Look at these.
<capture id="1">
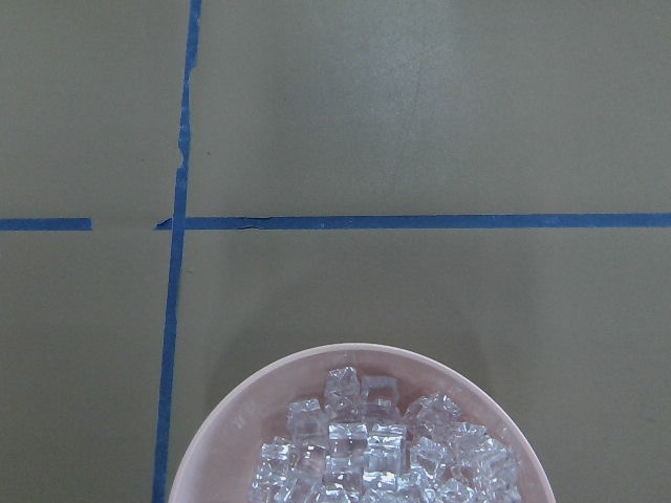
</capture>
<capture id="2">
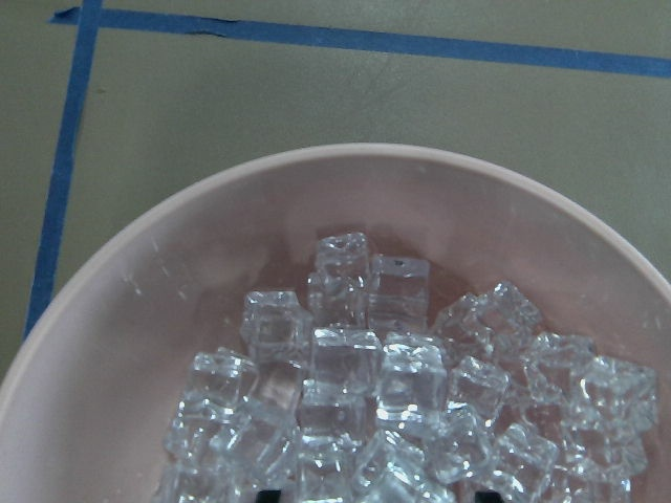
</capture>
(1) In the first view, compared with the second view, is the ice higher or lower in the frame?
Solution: Lower
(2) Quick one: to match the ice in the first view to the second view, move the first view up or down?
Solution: Up
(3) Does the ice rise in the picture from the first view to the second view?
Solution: Yes
